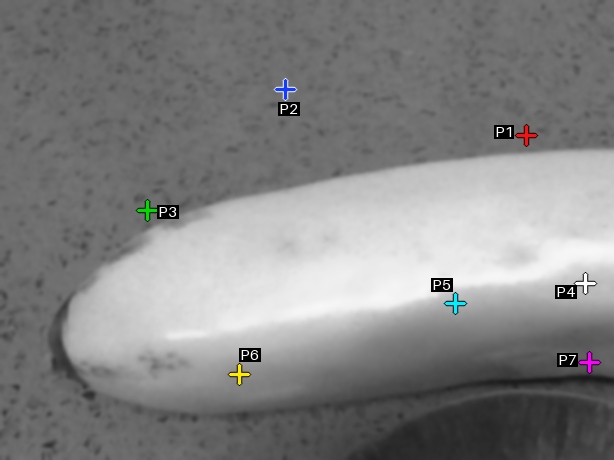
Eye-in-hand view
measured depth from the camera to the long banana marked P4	12.3cm.
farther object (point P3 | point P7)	Point P3.
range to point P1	19.0cm.
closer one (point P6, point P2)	Point P6.
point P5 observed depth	12.6cm.
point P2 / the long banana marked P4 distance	11.0cm.
